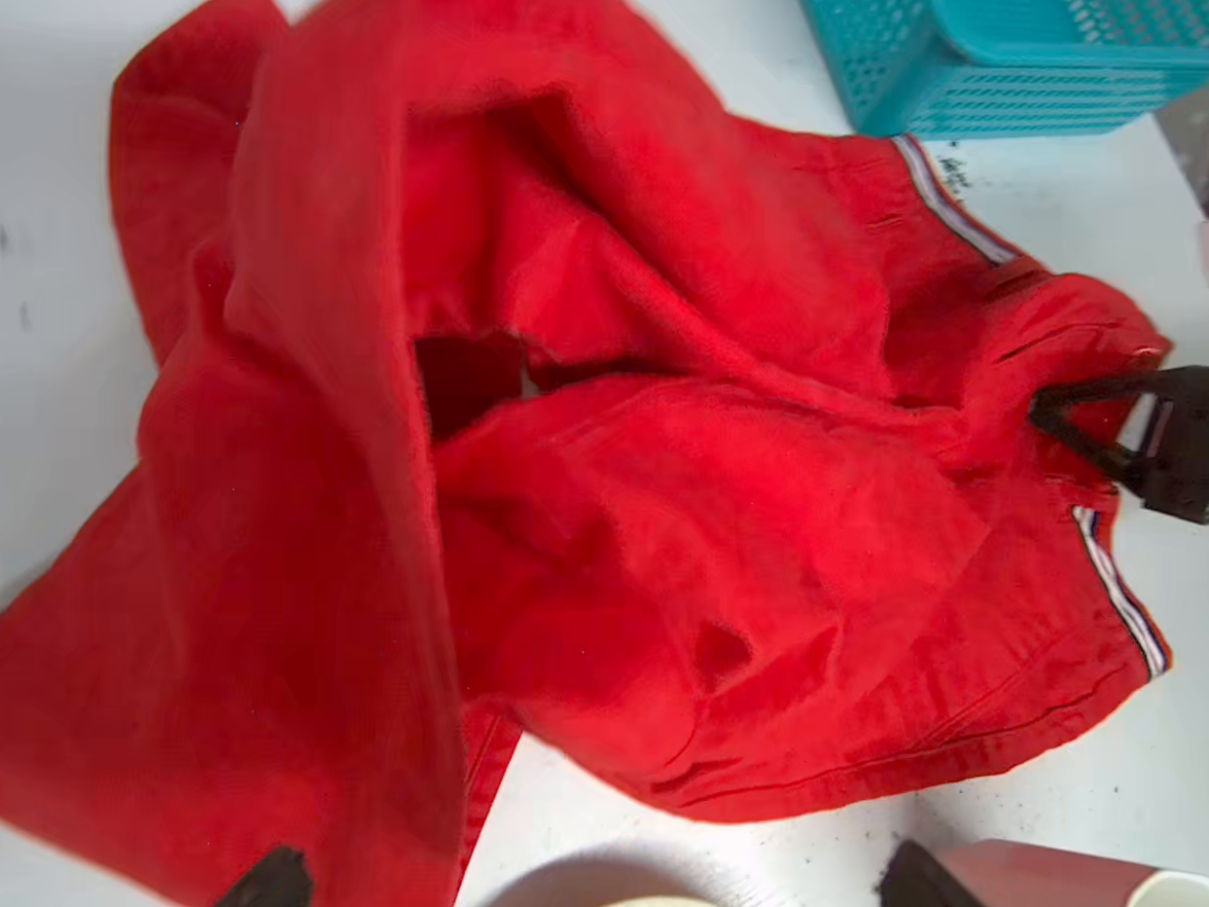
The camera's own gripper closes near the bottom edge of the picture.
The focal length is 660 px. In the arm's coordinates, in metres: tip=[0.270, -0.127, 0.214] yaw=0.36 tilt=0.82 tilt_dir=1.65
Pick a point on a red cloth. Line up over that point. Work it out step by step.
Red cloth: at (753, 566)
Spot straight below the gripper: (444, 779)
Error right in the image ≈ 0.091 m
Error up in the image ≈ 0.069 m
Image right, in the arm's axes = (cos(yaw), sin(yaw)) = (cos(0.36), sin(0.36)) = (0.936, 0.352)
Image up, in the arm's axes = (-sin(yaw), cos(yaw)) = (-0.352, 0.936)
Move = error right * image right + error up * image up = 0.091 * (0.936, 0.352) + 0.069 * (-0.352, 0.936) = (0.061, 0.097) m
Target = tip + move = (0.270, -0.127) + (0.061, 0.097) = (0.331, -0.030) m
Distance to move = sqrt(0.061^2 + 0.097^2) = 0.115 m
Lined up before moving (within 0.02 m)? 0.115 >= 0.02, so no
